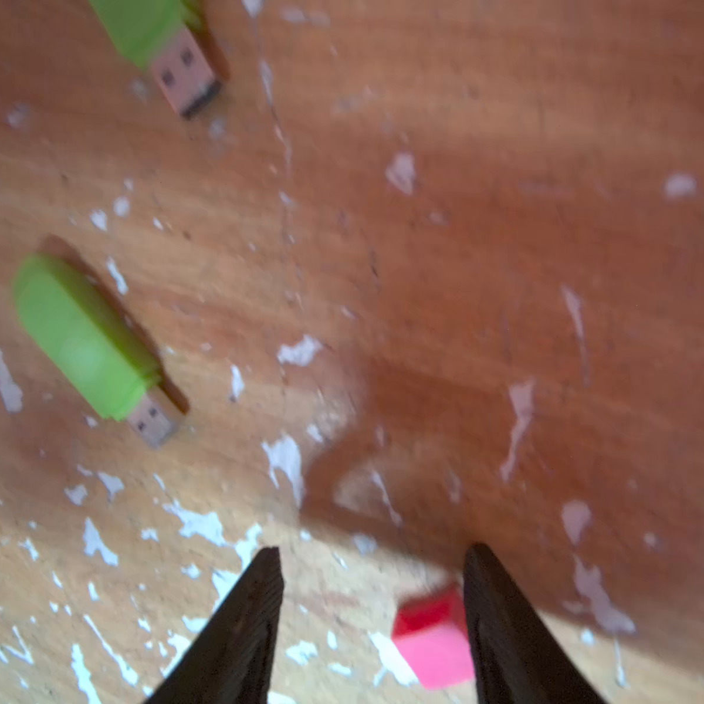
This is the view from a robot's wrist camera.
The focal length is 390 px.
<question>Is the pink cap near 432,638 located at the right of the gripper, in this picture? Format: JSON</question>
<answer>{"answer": true}</answer>
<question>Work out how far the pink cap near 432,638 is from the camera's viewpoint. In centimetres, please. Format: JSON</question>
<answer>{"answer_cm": 9.9}</answer>
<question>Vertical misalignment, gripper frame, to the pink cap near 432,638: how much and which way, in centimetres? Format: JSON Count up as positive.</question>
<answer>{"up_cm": -1.8}</answer>
